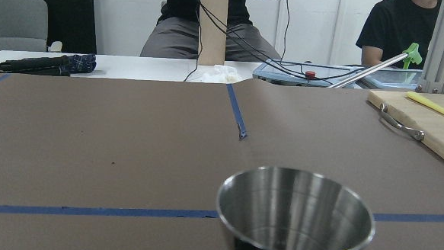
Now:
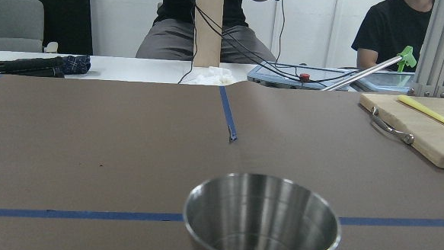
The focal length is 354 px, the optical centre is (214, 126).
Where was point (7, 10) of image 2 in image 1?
[12, 10]
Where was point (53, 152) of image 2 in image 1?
[65, 149]
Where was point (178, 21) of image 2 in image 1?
[182, 20]
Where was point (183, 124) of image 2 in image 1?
[193, 122]
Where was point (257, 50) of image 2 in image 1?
[261, 48]
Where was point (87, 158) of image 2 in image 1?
[99, 156]
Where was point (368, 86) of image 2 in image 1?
[374, 83]
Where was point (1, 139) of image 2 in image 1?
[12, 138]
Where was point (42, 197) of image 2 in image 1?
[56, 194]
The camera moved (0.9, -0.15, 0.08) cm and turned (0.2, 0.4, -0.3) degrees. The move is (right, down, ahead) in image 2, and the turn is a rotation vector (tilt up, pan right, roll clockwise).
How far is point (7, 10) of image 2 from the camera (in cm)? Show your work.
Same point in image 1: (12, 10)
Lens distortion: small
Without the rotation = (12, 10) rotated by (-0.2, -0.4, 0.3) degrees = (10, 10)
Disparity in x = 10 - 7 = 3 px, too small to triangulate
Estimated depth ≈ 208.0 cm
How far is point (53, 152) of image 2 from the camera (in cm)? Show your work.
Same point in image 1: (65, 149)
Lens distortion: small
Without the rotation = (65, 149) rotated by (-0.2, -0.4, 0.3) degrees = (62, 150)
Disparity in x = 62 - 53 = 9 px, too small to triangulate
Estimated depth ≈ 38.7 cm
